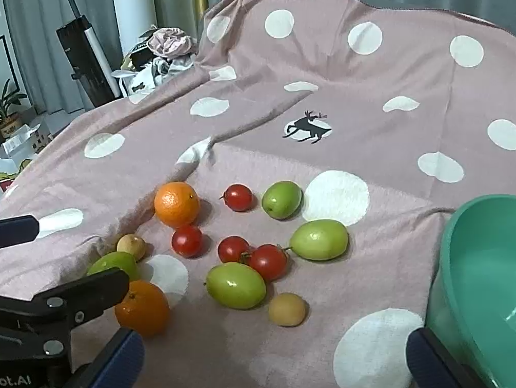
**If you packed items into a bag while scanning the picture left to right, would the orange at (175,200) go in after the small yellow fruit at (286,309)?**
No.

**Answer false or true: the small yellow fruit at (286,309) is to the right of the orange at (175,200).**
True.

